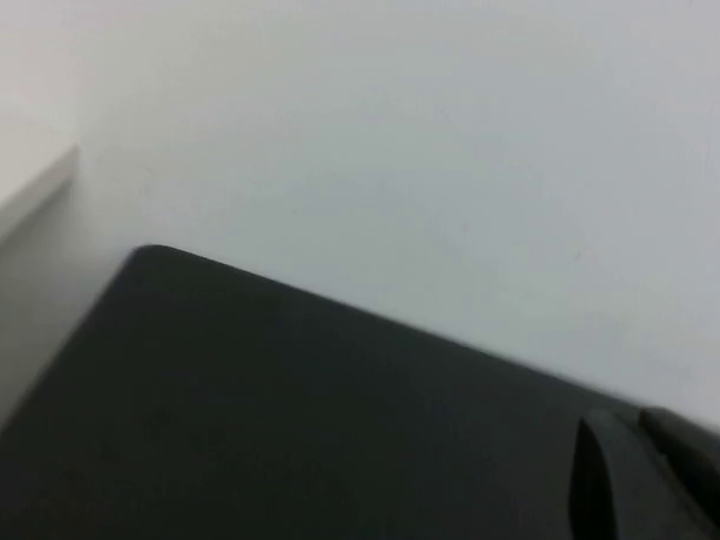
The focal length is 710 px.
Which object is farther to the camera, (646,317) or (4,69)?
(646,317)

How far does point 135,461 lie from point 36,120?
1.201ft

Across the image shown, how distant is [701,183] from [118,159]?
55.1 centimetres

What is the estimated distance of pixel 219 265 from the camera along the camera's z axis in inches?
28.26

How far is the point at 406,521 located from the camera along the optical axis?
49.3cm

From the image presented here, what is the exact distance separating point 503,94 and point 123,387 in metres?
0.404

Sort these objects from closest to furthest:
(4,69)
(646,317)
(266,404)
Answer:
(266,404) < (4,69) < (646,317)

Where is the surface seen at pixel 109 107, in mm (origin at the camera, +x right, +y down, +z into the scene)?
(-225, -147, 651)

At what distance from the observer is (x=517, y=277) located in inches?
28.92

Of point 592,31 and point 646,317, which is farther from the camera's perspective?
point 646,317

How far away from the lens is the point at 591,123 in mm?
656

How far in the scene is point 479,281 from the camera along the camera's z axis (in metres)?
0.736

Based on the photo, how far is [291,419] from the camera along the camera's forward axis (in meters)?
0.544

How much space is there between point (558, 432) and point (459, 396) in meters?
0.102

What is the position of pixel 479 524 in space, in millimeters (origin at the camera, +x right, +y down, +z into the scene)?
(87, 186, 521)

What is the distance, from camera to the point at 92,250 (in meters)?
0.721

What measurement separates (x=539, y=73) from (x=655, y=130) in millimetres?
124

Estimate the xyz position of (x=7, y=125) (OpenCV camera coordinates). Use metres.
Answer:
(-0.320, -0.132, 0.658)

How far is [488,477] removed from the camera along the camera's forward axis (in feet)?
1.889

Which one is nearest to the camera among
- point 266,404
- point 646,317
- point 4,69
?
point 266,404

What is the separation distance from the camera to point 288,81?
2.094 feet

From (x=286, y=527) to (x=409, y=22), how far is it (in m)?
0.417
